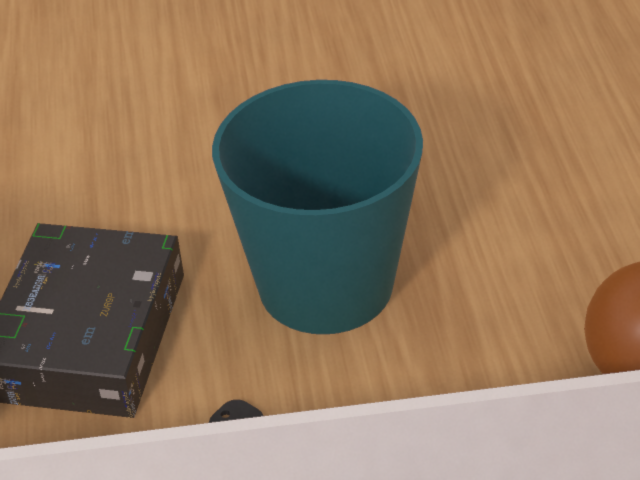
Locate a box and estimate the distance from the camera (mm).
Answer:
[86,318], 573 mm

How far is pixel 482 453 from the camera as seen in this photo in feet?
1.610

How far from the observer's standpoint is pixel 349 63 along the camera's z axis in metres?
0.741

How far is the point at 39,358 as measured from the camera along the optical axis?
1.830 feet

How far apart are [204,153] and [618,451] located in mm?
284

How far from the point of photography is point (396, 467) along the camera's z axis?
0.490 m

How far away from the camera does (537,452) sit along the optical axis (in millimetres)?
494

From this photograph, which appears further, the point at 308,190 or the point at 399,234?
the point at 308,190

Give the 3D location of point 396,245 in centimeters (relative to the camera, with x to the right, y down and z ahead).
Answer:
(3.3, 0.2, 57.4)

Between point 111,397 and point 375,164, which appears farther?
point 375,164

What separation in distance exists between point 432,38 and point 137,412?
0.298 m

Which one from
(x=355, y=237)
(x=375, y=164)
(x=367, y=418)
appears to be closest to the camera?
(x=367, y=418)

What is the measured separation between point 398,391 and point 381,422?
10.1cm

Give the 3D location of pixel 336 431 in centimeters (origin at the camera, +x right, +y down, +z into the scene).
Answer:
(0.6, 6.7, 47.2)

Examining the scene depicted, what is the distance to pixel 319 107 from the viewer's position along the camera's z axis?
597 millimetres

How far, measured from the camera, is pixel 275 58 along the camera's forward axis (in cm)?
74.8

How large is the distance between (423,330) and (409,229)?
0.065 meters

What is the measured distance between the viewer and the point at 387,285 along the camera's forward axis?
0.593 meters
